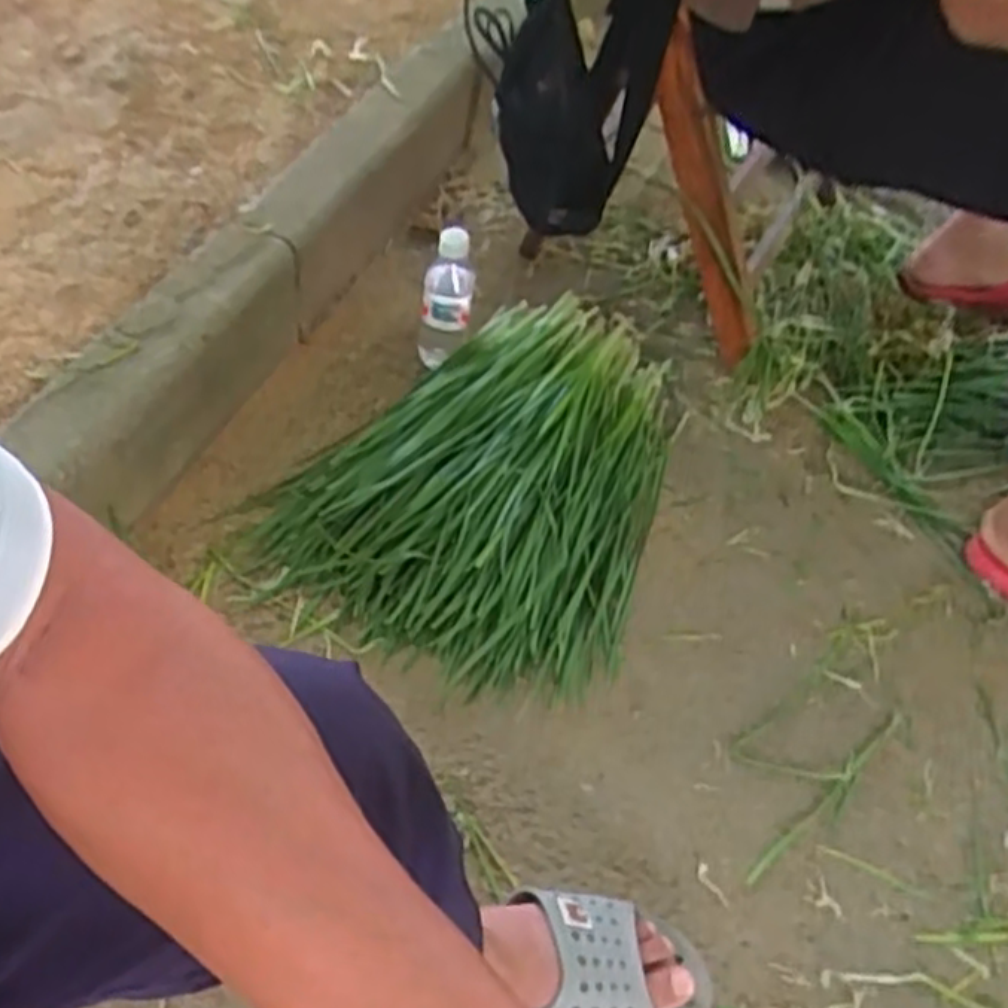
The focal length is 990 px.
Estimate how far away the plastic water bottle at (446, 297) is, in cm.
114.0
